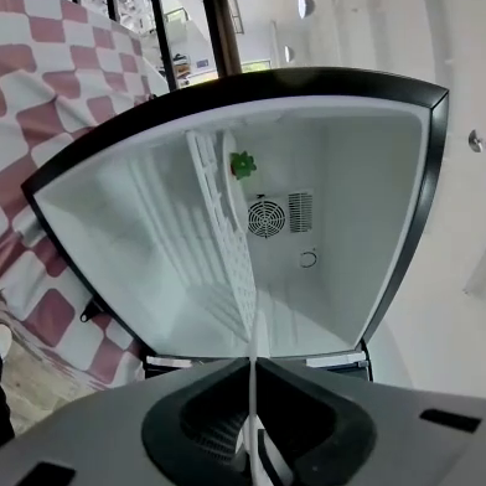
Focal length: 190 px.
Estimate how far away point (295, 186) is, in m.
0.332
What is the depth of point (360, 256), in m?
0.251
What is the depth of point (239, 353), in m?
0.344
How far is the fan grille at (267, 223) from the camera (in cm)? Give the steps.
True size ≈ 7.5 cm
Opposite edges: (267, 201), (267, 237)
Size in pixels = 237 - 201 = 36 px
Distance from the camera = focal length * true size / size in pixels = 190 * 7.5 / 36 = 39.6 cm
